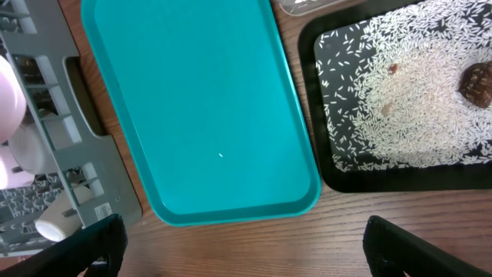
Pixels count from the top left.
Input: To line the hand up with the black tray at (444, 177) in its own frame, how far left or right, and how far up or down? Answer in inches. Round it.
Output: Right 8 inches / down 3 inches
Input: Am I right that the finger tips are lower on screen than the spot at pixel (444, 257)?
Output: No
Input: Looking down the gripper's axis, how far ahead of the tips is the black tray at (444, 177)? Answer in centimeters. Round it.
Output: 15 centimeters
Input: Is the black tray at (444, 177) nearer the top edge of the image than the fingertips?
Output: Yes
